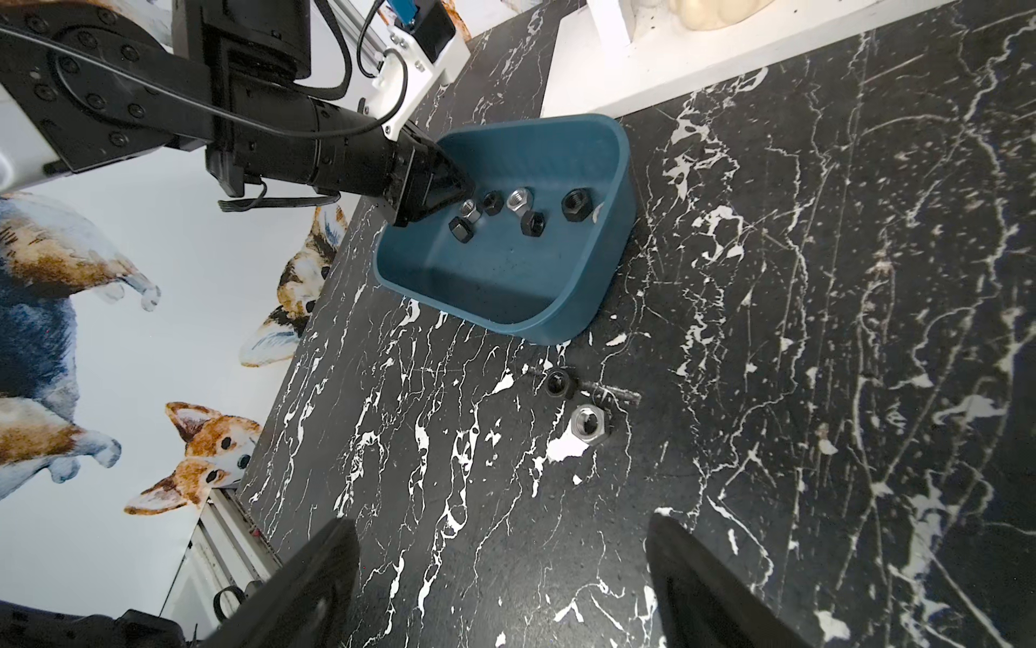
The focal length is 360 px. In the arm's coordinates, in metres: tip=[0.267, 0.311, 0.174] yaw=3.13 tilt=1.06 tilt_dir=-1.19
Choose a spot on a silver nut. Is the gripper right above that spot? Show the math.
Silver nut: pixel (588, 428)
Where the gripper would land: (658, 533)
Offset right in the picture: about -0.036 m
Offset up in the picture: about 0.061 m
Picture right, in the arm's axes = (cos(yaw), sin(yaw)) = (cos(3.13), sin(3.13)) = (-1.000, 0.012)
Picture up, in the arm's axes = (-sin(yaw), cos(yaw)) = (-0.012, -1.000)
Move = offset right * picture right + offset up * picture up = -0.036 * (-1.000, 0.012) + 0.061 * (-0.012, -1.000) = (0.035, -0.061) m
New position = tip + move = (0.267, 0.311) + (0.035, -0.061) = (0.302, 0.250) m
Distance to move = sqrt(0.035^2 + (-0.061)^2) = 0.070 m
Lined up (within 0.02 m)? 0.070 >= 0.02, so no
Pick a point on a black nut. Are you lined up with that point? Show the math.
Black nut: pixel (577, 206)
Where the gripper would land: (658, 533)
Offset right in the picture: about -0.022 m
Offset up in the picture: about 0.239 m
Picture right, in the arm's axes = (cos(yaw), sin(yaw)) = (cos(3.13), sin(3.13)) = (-1.000, 0.012)
Picture up, in the arm's axes = (-sin(yaw), cos(yaw)) = (-0.012, -1.000)
Move = offset right * picture right + offset up * picture up = -0.022 * (-1.000, 0.012) + 0.239 * (-0.012, -1.000) = (0.019, -0.239) m
New position = tip + move = (0.267, 0.311) + (0.019, -0.239) = (0.286, 0.072) m
Distance to move = sqrt(0.019^2 + (-0.239)^2) = 0.240 m
Lined up (within 0.02 m)? 0.240 >= 0.02, so no
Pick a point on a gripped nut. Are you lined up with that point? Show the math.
Gripped nut: pixel (462, 228)
Where the gripper would land: (658, 533)
Offset right in the picture: about -0.146 m
Offset up in the picture: about 0.266 m
Picture right, in the arm's axes = (cos(yaw), sin(yaw)) = (cos(3.13), sin(3.13)) = (-1.000, 0.012)
Picture up, in the arm's axes = (-sin(yaw), cos(yaw)) = (-0.012, -1.000)
Move = offset right * picture right + offset up * picture up = -0.146 * (-1.000, 0.012) + 0.266 * (-0.012, -1.000) = (0.143, -0.268) m
New position = tip + move = (0.267, 0.311) + (0.143, -0.268) = (0.410, 0.043) m
Distance to move = sqrt(0.143^2 + (-0.268)^2) = 0.304 m
Lined up (within 0.02 m)? 0.304 >= 0.02, so no
